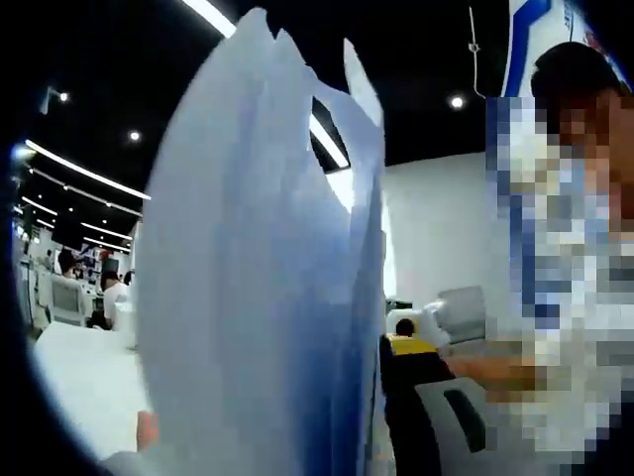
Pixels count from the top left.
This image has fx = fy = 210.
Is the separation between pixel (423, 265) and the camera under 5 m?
yep
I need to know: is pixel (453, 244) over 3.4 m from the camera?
nope
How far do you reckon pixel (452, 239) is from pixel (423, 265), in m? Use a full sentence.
Pixel (452, 239) and pixel (423, 265) are 0.49 m apart.
